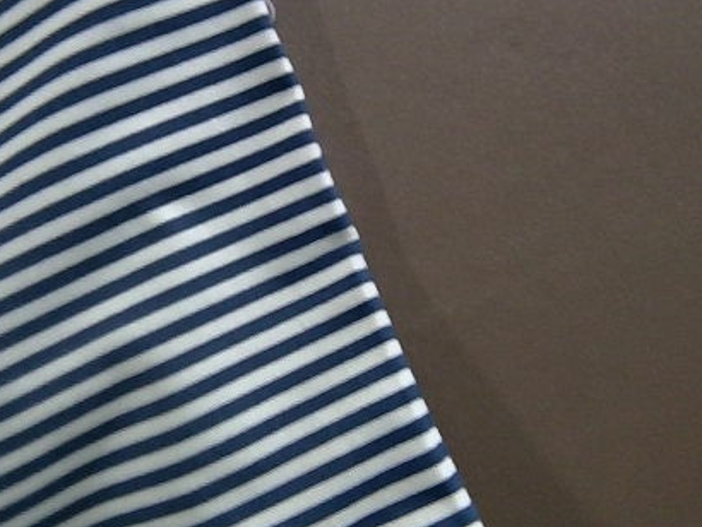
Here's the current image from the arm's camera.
Estimate the real-world distance between pixel column 12, row 290 and pixel column 634, row 255. In m, please. Roughly is fine.
Answer:
0.13 metres.
What's the z-distance of pixel column 286, row 320 from the camera, in m? Roughly is fine.
Answer:
0.16 metres.
How far is pixel column 286, row 320 away from pixel column 517, row 444, in m? Roughly is fine.
Answer:
0.06 metres.
Is pixel column 182, row 509 more than 0.2 metres from where the picture was taken?
Answer:
No.
Estimate depth: pixel column 517, row 444. In m, please. Roughly is fine.
Answer:
0.17 metres.
What depth does the camera see pixel column 12, row 290 at, in m? Roughly is fine.
Answer:
0.16 metres.
